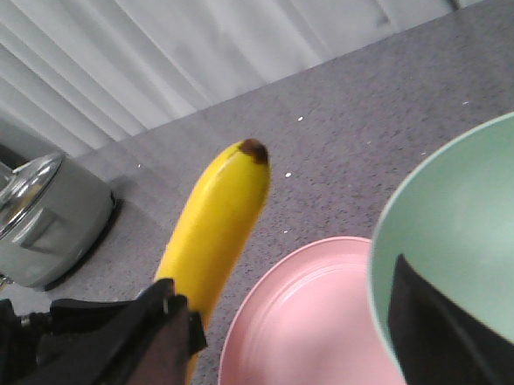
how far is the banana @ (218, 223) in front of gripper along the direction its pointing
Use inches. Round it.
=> 4in in the pointing direction.
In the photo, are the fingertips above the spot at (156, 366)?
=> Yes.
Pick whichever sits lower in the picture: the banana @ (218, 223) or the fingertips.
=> In the picture, the fingertips appear lower than the banana @ (218, 223).
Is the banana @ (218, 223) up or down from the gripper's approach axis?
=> Move down.
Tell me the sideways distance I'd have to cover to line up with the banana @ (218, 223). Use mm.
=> I'd say 35mm to the left.
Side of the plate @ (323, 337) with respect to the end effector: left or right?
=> Pretty sure it's right.
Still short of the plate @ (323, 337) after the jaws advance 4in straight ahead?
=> Yes.
